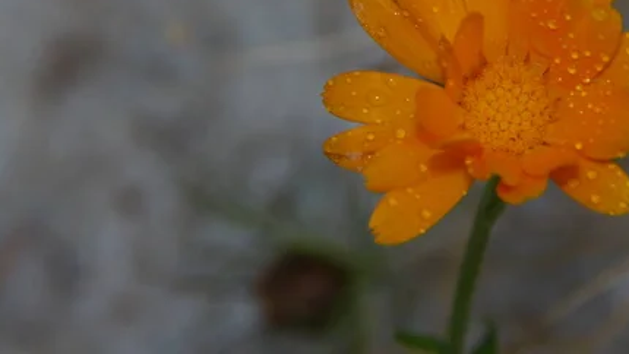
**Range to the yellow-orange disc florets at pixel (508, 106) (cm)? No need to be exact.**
approximately 19 cm

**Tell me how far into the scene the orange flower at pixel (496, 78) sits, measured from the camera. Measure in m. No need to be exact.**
approximately 0.19 m

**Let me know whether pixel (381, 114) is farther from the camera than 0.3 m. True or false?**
false

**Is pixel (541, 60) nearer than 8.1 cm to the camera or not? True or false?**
false

